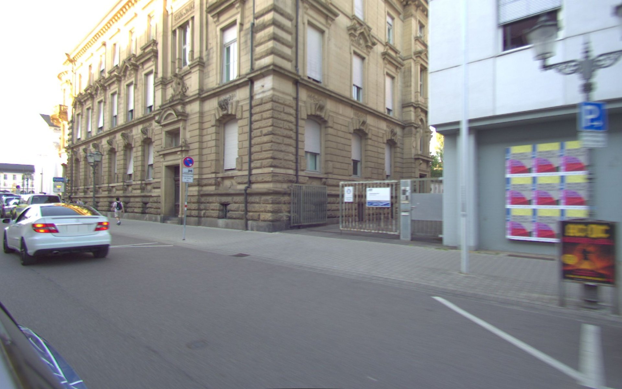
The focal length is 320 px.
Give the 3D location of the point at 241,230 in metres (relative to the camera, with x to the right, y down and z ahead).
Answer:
(-3.21, 1.78, 15.99)

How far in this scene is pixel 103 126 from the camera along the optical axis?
30080 mm

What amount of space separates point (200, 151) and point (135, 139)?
382 inches

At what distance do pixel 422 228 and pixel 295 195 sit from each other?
6.56 metres

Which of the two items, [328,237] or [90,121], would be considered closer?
[328,237]

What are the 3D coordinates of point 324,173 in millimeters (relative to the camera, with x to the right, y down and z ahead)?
(1027, -1091, 18170)

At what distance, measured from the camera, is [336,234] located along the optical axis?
13.7 m

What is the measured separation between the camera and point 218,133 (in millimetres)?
18048

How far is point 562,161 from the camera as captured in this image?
8226mm

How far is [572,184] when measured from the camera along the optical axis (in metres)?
8.12

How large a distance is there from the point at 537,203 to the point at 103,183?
32.6 meters

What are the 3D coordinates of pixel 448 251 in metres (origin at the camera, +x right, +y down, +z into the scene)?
(4.07, 1.61, 9.24)

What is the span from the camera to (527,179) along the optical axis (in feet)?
28.7

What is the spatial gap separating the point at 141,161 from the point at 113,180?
273 inches

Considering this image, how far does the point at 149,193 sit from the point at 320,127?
1325 centimetres

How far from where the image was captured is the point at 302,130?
1639 centimetres

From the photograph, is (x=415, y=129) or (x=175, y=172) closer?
(x=175, y=172)

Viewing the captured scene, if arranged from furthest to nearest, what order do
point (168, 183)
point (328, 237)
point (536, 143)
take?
point (168, 183), point (328, 237), point (536, 143)

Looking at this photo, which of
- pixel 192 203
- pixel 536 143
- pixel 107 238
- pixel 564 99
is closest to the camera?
pixel 107 238

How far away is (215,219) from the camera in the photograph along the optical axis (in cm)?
1752

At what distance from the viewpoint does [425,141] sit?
2727 cm

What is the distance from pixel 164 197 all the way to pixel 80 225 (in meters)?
14.8

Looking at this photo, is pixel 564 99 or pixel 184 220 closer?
pixel 564 99
